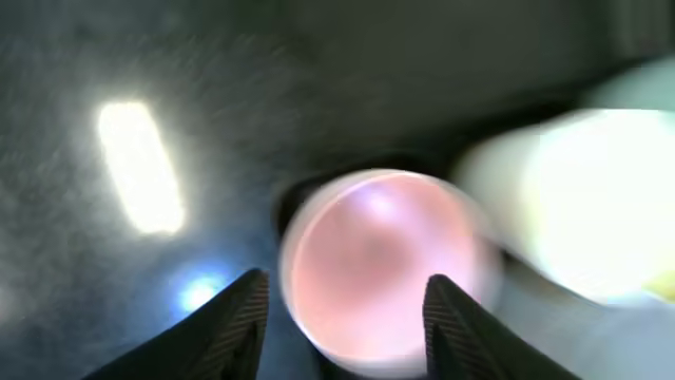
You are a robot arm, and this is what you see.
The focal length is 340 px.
> The surface at 531,186 or the surface at 418,103, which one's closer?
The surface at 531,186.
> Give me the depth of the surface at 57,221.
Approximately 18.5 cm.
> What's the depth of the surface at 140,214 in this frame?
Approximately 19.3 cm.
> Is the surface at 365,345 farther from the camera than the surface at 40,243?
No.
> From the surface at 531,186, how far is the surface at 40,243?
Approximately 24.9 cm.
> Let me know whether the surface at 64,348 is farther from the camera than 42 cm.
No.
> I'm wondering how far the surface at 64,348 is from the surface at 365,345.
Approximately 17.4 cm.
